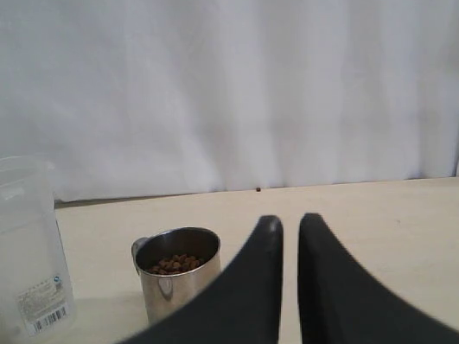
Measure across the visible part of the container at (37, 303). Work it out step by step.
Physical size ≈ 17.7 cm
Opposite edges: (37, 160), (37, 343)
Size in the image = 343 − 160 = 183 px
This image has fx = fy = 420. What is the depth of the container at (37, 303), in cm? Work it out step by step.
Distance = focal length × physical size ÷ size in the image = 420 × 17.7 ÷ 183 = 40.6 cm
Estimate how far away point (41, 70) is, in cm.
63.4
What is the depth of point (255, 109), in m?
0.683
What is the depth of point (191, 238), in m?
0.458
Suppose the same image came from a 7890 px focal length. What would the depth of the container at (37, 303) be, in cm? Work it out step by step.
Distance = focal length × physical size ÷ size in the image = 7890 × 17.7 ÷ 183 = 763.1 cm
